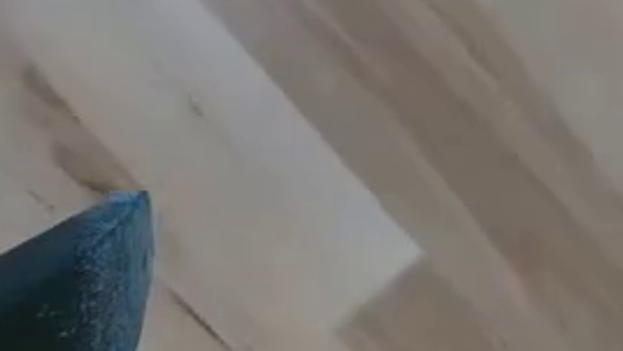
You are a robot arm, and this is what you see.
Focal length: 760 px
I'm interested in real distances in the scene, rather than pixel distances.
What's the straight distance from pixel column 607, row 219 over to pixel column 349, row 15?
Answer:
3.5 inches
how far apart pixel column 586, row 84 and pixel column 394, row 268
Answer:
2.8 inches
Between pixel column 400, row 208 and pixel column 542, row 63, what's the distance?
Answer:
2.1 inches
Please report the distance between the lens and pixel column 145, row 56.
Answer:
7.8 inches
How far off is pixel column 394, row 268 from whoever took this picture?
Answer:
8.1 inches
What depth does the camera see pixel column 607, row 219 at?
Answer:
8.0 inches
